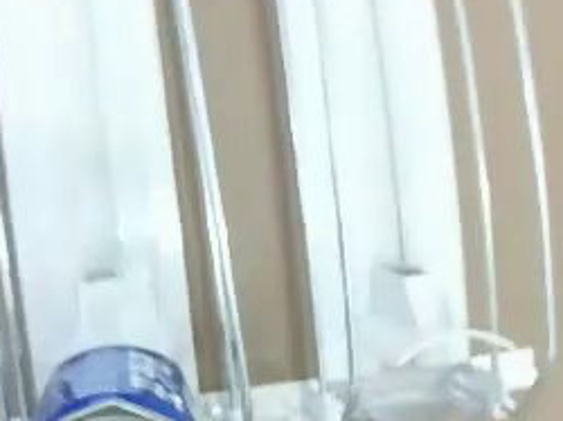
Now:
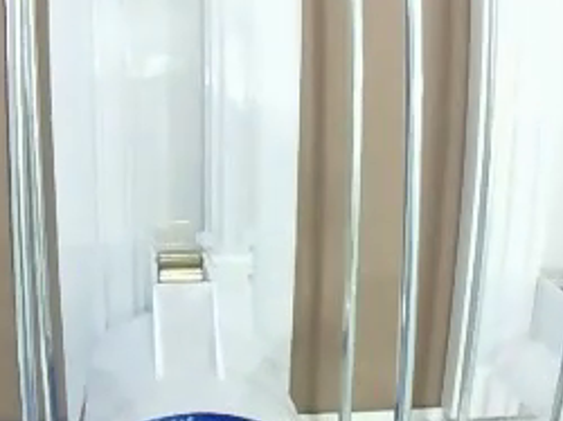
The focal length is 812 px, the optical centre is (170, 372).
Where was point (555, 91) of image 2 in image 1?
[358, 133]
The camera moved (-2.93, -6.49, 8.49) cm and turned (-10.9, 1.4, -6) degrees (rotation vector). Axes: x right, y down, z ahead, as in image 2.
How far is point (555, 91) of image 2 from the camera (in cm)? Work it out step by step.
In image 1: (358, 133)
Lens distortion: too large to triangulate
Estimated depth ≈ 20.6 cm
